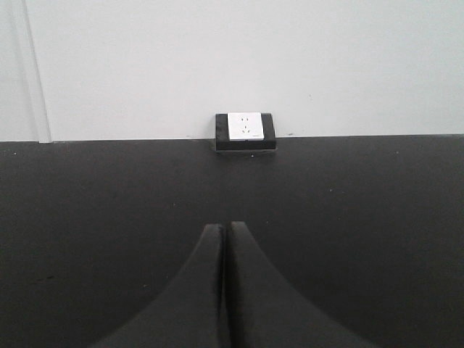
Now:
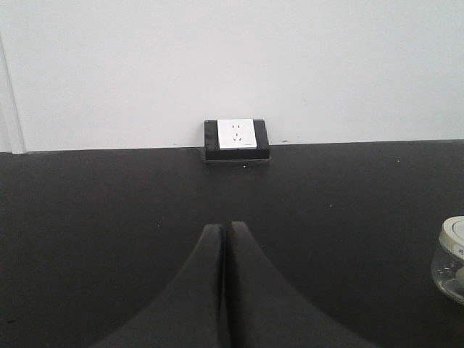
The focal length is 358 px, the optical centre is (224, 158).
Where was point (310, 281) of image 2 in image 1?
[308, 252]
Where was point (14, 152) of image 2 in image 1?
[40, 141]
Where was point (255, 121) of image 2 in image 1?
[263, 114]
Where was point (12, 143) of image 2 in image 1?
[39, 133]
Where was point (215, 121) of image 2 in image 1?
[226, 114]
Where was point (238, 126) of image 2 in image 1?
[247, 119]
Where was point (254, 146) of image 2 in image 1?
[262, 137]
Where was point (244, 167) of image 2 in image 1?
[252, 156]
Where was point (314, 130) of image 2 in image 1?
[319, 123]
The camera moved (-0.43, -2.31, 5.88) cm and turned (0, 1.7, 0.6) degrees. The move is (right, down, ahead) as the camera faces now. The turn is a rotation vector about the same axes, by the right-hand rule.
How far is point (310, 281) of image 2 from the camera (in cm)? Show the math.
Match in image 1: (308, 252)
Lens distortion: small
Without the rotation = (308, 252) rotated by (0, -1.7, -0.6) degrees = (298, 251)
Parallax in y = 251 - 281 = -30 px
Pixels from centre = 251 - 158 = 93 px
Depth = (focal length · move down - pixels from centre · move ahead) / parallax = (358 · (-2.31) - 93 · 5.88) / (-30) = (-826.98 - 546.84) / (-30) = -1373.82 / (-30) = 45.8 cm
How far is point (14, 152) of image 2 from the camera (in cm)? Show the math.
Match in image 1: (40, 141)
Lens distortion: small
Without the rotation = (40, 141) rotated by (0, -1.7, -0.6) degrees = (26, 143)
Parallax in x = 26 - 14 = 12 px
Pixels from centre = 26 - 224 = -198 px
Depth = (focal length · move right - pixels from centre · move ahead) / parallax = (358 · (-0.43) - (-198) · 5.88) / 12 = (-153.94 - (-1164.24)) / 12 = 1010.3 / 12 = 84.2 cm
